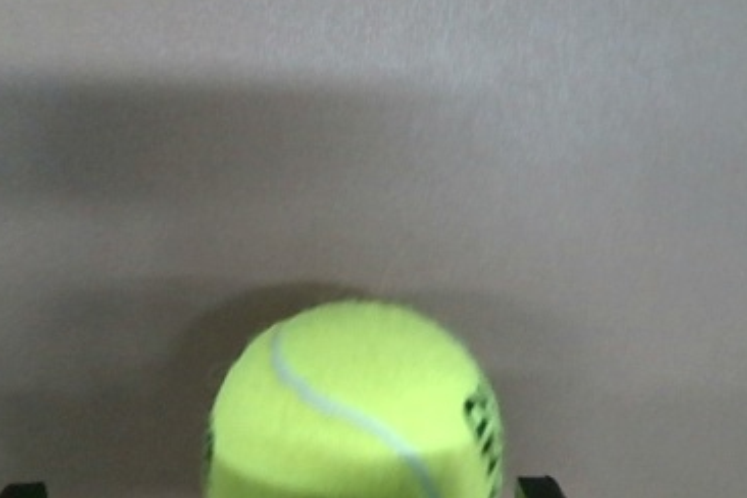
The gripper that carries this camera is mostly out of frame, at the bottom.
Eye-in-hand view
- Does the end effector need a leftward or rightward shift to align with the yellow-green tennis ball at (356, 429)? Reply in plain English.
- Relative to the end effector, the yellow-green tennis ball at (356, 429) falls on the right.
